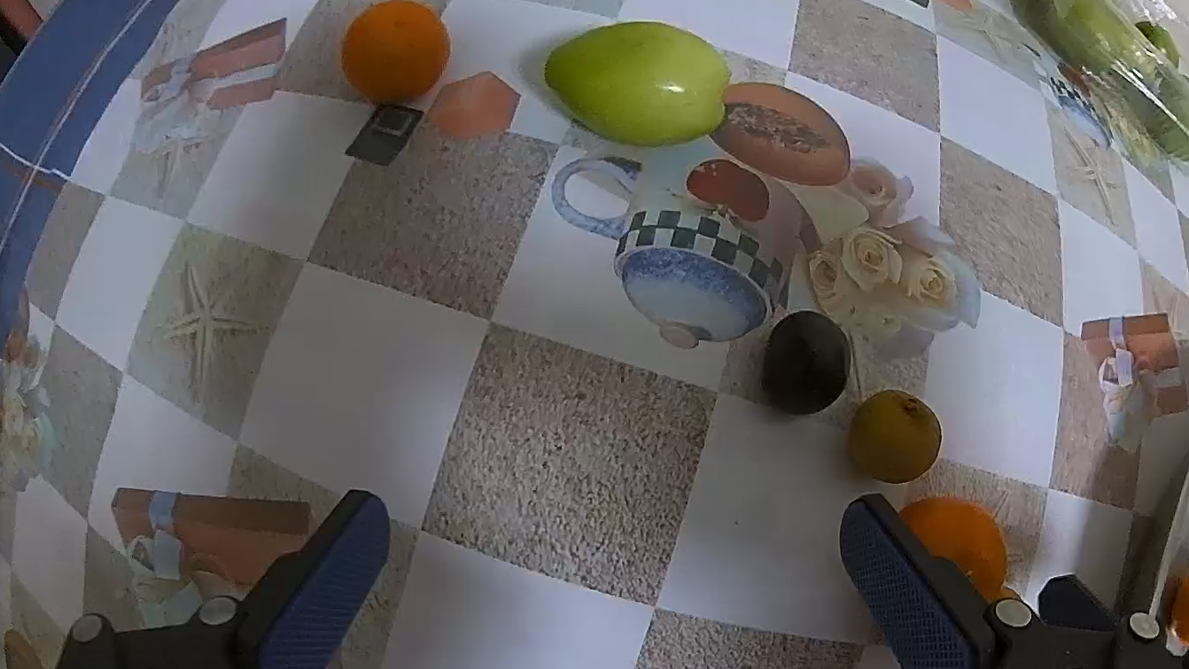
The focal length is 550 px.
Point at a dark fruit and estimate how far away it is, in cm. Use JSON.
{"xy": [810, 353], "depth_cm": 13.2}
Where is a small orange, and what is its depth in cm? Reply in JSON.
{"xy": [396, 41], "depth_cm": 14.6}
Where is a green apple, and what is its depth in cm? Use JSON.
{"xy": [647, 85], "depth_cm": 14.1}
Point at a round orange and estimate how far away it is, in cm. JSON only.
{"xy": [952, 529], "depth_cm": 11.4}
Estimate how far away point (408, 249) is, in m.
0.158
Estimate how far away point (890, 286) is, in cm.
16.0
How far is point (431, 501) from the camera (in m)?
0.140
